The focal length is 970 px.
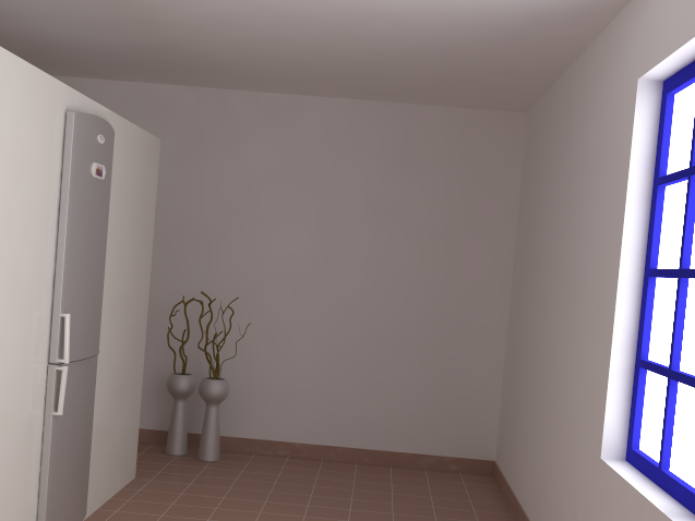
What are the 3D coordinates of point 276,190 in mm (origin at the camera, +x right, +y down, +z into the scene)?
(-489, -483, 6707)

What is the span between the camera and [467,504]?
571 centimetres

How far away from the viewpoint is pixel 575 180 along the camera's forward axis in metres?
4.69

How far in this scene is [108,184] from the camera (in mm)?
4513

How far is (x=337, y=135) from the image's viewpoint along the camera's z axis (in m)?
6.70

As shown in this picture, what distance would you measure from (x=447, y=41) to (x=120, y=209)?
6.05 ft

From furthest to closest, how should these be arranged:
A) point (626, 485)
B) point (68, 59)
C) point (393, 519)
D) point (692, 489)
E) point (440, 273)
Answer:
point (440, 273) > point (68, 59) > point (393, 519) > point (626, 485) > point (692, 489)

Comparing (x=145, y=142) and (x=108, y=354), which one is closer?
(x=108, y=354)

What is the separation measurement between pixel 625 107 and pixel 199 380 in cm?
388

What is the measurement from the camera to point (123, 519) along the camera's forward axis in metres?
4.77

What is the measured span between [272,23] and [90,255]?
1453mm

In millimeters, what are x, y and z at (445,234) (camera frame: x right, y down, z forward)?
(674, -174, 6659)

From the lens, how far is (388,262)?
6.67 m

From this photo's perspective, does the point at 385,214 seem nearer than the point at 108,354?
No

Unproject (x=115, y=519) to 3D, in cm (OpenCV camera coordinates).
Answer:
(-116, 129, 476)

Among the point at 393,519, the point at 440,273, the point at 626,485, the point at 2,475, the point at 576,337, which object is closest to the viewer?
the point at 626,485

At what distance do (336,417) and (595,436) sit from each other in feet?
10.2

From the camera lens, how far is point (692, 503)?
113 inches

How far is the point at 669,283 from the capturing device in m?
3.64

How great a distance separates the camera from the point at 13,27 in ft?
17.6

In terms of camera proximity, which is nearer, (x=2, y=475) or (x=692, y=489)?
(x=692, y=489)

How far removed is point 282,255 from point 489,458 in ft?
6.59

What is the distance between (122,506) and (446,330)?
2611 mm
